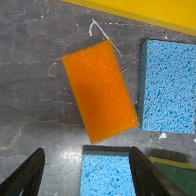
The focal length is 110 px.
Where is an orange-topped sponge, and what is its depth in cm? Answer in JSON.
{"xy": [100, 91], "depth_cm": 14.3}
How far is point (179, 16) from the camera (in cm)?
16.2
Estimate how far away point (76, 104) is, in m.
0.16
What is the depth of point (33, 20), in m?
0.16
